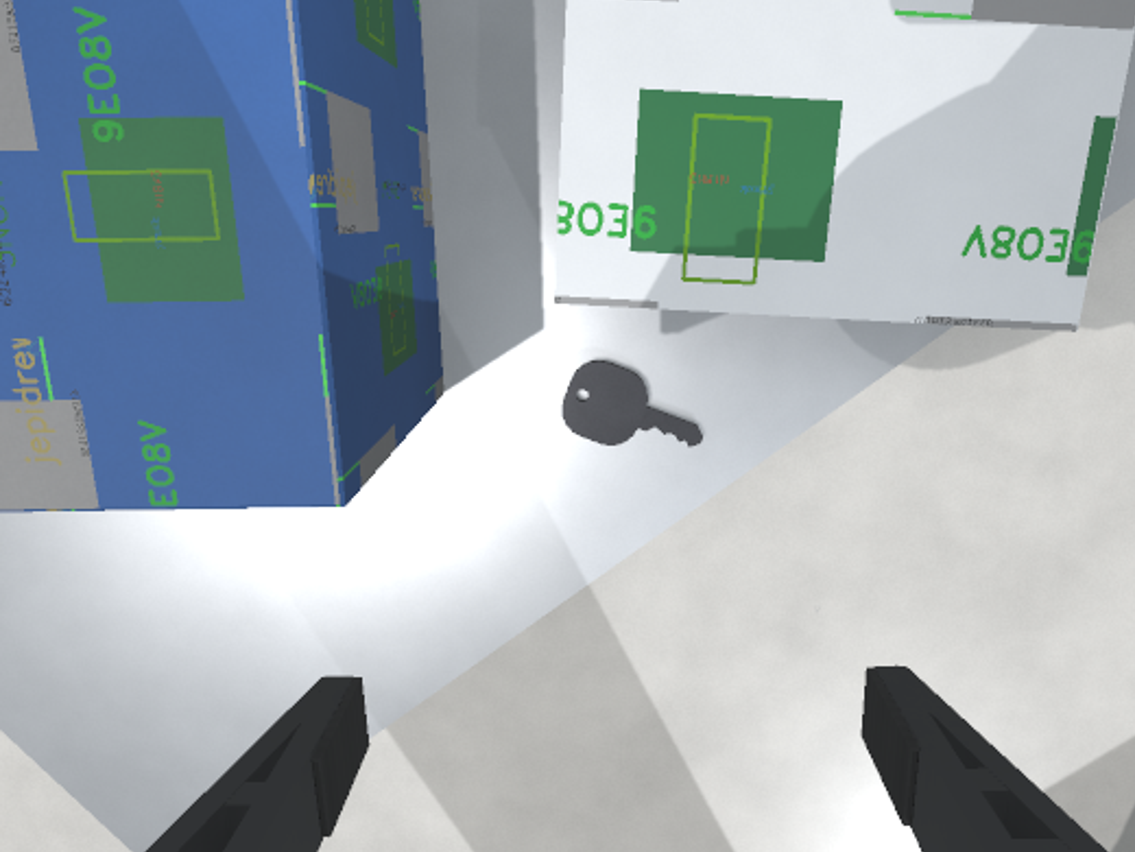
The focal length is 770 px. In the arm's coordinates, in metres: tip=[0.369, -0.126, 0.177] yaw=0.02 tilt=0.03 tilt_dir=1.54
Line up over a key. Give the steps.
Key: pixel (616, 407)
Going straight down, the gripper lands at: (609, 417)
Gap right in the image ≈ 0.002 m
Gap up in the image ≈ 0.003 m
Image right, in the arm's axes = (cos(yaw), sin(yaw)) = (cos(0.02), sin(0.02)) = (1.000, 0.020)
Image up, in the arm's axes = (-sin(yaw), cos(yaw)) = (-0.020, 1.000)
Move = gap right × image right + gap up × image up = 0.002 × (1.000, 0.020) + 0.003 × (-0.020, 1.000) = (0.002, 0.003) m
Target = tip + move = (0.369, -0.126) + (0.002, 0.003) = (0.371, -0.123) m
Length of the move = √(0.002² + 0.003²) = 0.004 m
Lined up already (within 0.02 m)? 0.004 < 0.02, so yes
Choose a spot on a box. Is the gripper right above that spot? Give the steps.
Box: pixel (210, 140)
Going straight down, the gripper lands at: (609, 417)
Gap right in the image ≈ -0.069 m
Gap up in the image ≈ 0.076 m
Image right, in the arm's axes = (cos(yaw), sin(yaw)) = (cos(0.02), sin(0.02)) = (1.000, 0.020)
Image up, in the arm's axes = (-sin(yaw), cos(yaw)) = (-0.020, 1.000)
Move = gap right × image right + gap up × image up = -0.069 × (1.000, 0.020) + 0.076 × (-0.020, 1.000) = (-0.071, 0.075) m
Target = tip + move = (0.369, -0.126) + (-0.071, 0.075) = (0.298, -0.051) m
Length of the move = √((-0.071)² + 0.075²) = 0.103 m
Lined up (within 0.02 m)? 0.103 ≥ 0.02, so no
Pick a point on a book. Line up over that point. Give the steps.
Book: pixel (852, 38)
Going straight down, the gripper lands at: (609, 417)
Gap right in the image ≈ 0.061 m
Gap up in the image ≈ 0.105 m
Image right, in the arm's axes = (cos(yaw), sin(yaw)) = (cos(0.02), sin(0.02)) = (1.000, 0.020)
Image up, in the arm's axes = (-sin(yaw), cos(yaw)) = (-0.020, 1.000)
Move = gap right × image right + gap up × image up = 0.061 × (1.000, 0.020) + 0.105 × (-0.020, 1.000) = (0.059, 0.106) m
Target = tip + move = (0.369, -0.126) + (0.059, 0.106) = (0.428, -0.020) m
Length of the move = √(0.059² + 0.106²) = 0.121 m
Lined up already (within 0.02 m)? 0.121 ≥ 0.02, so no
